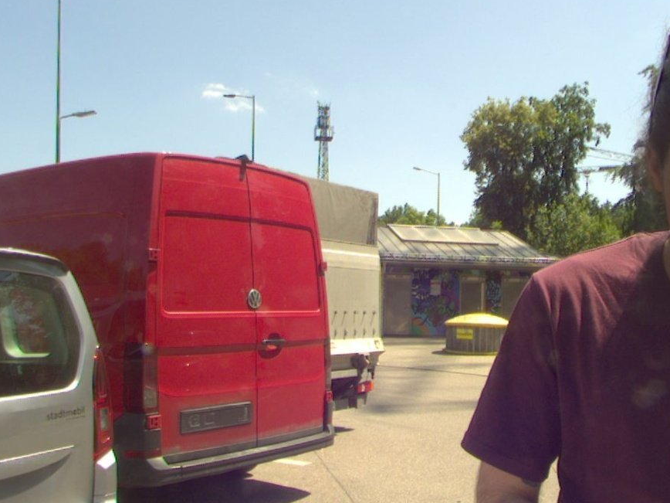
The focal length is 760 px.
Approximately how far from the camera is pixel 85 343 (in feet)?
12.9

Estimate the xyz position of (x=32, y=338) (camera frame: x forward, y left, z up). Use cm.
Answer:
(364, 151, -40)

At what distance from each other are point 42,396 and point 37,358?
0.61 metres

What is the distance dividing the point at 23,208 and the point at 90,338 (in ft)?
7.82

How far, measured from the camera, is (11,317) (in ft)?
14.0

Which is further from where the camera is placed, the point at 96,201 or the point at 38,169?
the point at 38,169

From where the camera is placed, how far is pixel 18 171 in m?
6.10

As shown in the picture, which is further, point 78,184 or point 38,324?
point 78,184

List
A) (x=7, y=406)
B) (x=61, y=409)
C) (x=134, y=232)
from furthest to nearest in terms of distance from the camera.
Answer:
1. (x=134, y=232)
2. (x=61, y=409)
3. (x=7, y=406)

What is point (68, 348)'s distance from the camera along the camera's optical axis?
3879 mm

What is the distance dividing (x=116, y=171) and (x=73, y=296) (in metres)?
1.56

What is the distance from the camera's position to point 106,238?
17.2ft

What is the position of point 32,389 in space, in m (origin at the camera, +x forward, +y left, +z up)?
(3.63, 1.51, -0.63)

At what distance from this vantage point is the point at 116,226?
520 centimetres

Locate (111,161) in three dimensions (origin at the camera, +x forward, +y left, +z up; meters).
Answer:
(5.36, 1.65, 0.59)

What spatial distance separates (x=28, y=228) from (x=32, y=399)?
2560 millimetres

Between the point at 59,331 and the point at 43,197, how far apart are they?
84.9 inches

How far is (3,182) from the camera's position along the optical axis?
625cm

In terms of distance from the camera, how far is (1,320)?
170 inches

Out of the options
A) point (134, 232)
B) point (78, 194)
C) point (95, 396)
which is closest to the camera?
point (95, 396)

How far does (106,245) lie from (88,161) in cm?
70

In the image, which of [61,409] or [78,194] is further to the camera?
[78,194]

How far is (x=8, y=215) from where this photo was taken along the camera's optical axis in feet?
19.9
